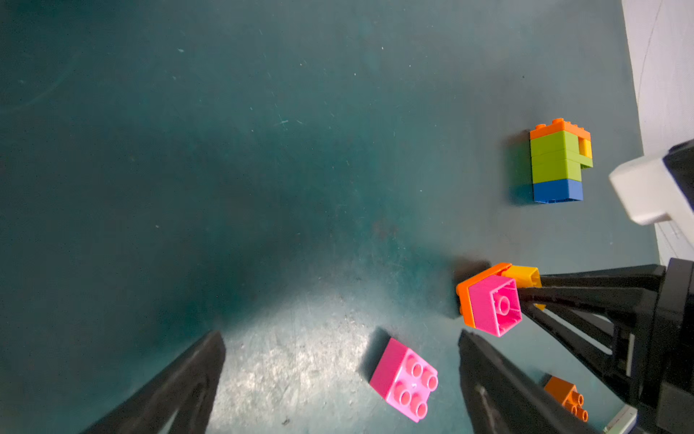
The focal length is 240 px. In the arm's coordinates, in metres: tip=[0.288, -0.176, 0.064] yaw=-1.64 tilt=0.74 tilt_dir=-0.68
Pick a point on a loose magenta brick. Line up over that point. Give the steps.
Loose magenta brick: pixel (403, 379)
Going straight down, the gripper lands at: (302, 313)
Gap right in the picture ~ 0.059 m
Gap up in the picture ~ -0.040 m
Picture right, in the arm's axes = (cos(yaw), sin(yaw)) = (cos(-1.64), sin(-1.64)) = (-0.069, -0.998)
Picture up, in the arm's axes = (-sin(yaw), cos(yaw)) = (0.998, -0.069)
Move = gap right * picture right + gap up * picture up = 0.059 * (-0.069, -0.998) + (-0.040) * (0.998, -0.069) = (-0.044, -0.056) m
Target = tip + move = (0.288, -0.176) + (-0.044, -0.056) = (0.244, -0.232) m
Length of the move = sqrt((-0.044)**2 + (-0.056)**2) = 0.071 m
Already lined up (within 0.02 m)? 0.071 >= 0.02, so no
